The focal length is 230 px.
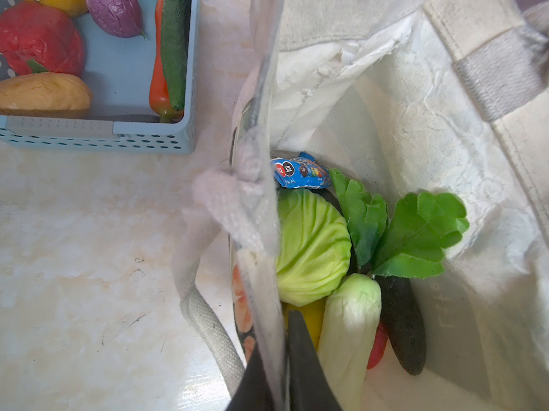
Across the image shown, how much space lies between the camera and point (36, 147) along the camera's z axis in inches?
10.53

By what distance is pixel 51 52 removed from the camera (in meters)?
0.247

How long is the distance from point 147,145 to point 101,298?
0.164 meters

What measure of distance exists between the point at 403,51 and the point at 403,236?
12.7cm

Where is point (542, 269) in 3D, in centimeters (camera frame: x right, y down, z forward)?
(16.3, 3.6, 13.6)

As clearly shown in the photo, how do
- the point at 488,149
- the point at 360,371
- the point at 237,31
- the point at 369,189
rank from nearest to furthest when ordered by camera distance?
the point at 488,149, the point at 360,371, the point at 369,189, the point at 237,31

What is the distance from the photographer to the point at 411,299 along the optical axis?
23.2 centimetres

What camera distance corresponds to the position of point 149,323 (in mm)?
261

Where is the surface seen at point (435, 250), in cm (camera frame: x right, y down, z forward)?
(12.0, 3.1, 16.8)

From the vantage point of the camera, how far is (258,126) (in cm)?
6.8

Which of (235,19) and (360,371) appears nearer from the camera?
(360,371)

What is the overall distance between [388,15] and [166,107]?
22.6 centimetres

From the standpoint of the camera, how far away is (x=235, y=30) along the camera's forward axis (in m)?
0.347

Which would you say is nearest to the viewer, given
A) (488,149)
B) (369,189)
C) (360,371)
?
(488,149)

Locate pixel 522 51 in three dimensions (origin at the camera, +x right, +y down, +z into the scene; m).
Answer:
(0.130, -0.075, 0.113)

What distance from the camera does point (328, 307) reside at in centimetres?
20.5

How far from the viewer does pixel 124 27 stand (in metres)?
0.285

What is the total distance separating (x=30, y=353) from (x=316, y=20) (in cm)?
36.3

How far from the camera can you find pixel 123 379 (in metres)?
0.249

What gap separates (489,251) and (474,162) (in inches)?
2.45

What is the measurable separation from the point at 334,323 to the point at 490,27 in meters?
0.212

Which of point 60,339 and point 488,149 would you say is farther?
point 60,339
